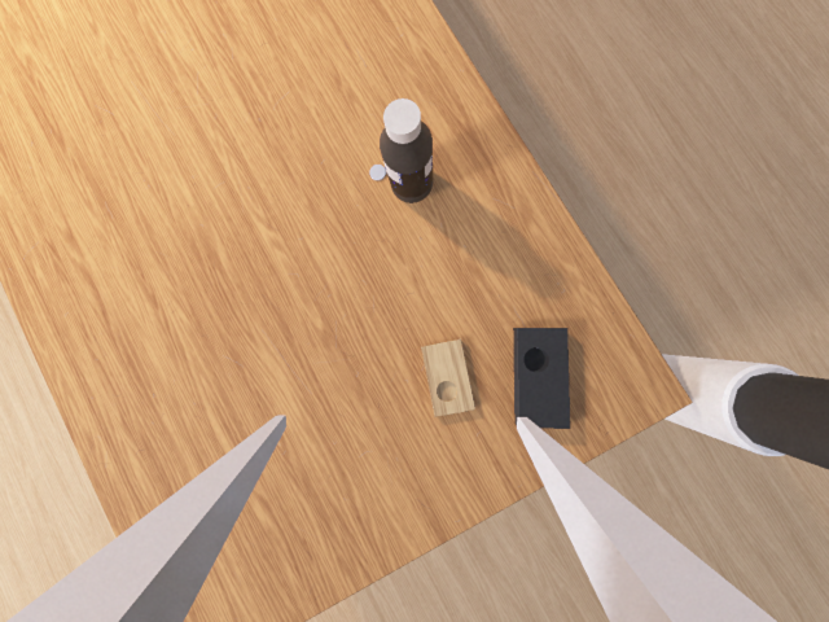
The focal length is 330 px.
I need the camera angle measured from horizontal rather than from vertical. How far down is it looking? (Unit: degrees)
85

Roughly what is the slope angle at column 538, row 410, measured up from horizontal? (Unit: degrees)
0

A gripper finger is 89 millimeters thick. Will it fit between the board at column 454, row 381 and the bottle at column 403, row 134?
Yes

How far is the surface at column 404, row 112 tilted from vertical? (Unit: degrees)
90

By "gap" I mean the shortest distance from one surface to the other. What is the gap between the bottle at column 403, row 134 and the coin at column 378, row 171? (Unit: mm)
8

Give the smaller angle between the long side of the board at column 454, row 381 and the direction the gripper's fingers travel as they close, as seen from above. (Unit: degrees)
78

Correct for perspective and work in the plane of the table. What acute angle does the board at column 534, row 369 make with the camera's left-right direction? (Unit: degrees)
90

